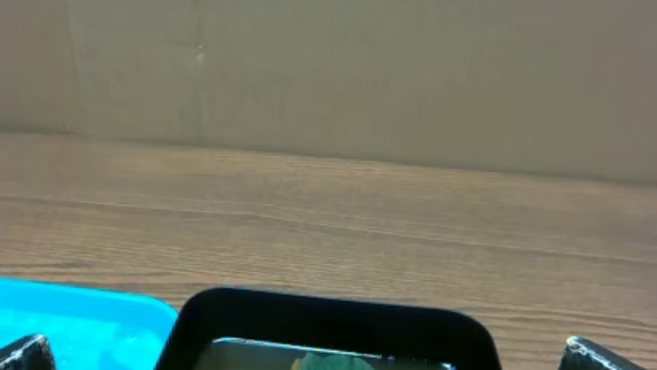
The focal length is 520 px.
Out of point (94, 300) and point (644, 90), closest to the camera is point (94, 300).
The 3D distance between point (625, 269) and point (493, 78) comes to twenty-four centimetres.
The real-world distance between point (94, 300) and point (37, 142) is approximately thirty-six centimetres.
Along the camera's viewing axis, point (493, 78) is fifty-nine centimetres out.
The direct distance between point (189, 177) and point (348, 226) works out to nineteen centimetres.
